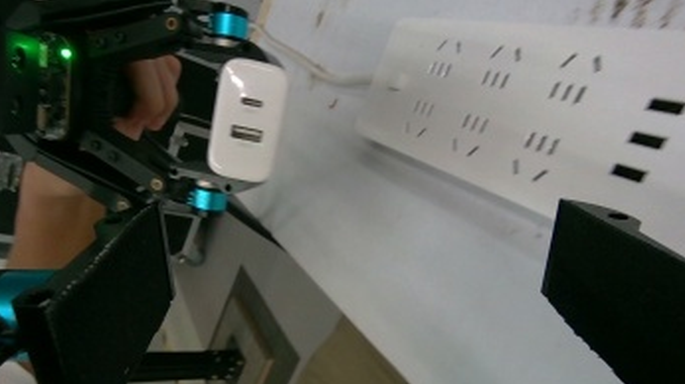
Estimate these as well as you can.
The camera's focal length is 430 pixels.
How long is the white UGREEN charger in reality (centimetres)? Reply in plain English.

Looks like 4.7 centimeters.

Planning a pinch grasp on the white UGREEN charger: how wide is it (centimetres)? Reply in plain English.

Best guess: 2.6 centimeters.

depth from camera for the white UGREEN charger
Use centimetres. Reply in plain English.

I'd estimate 16.7 centimeters.

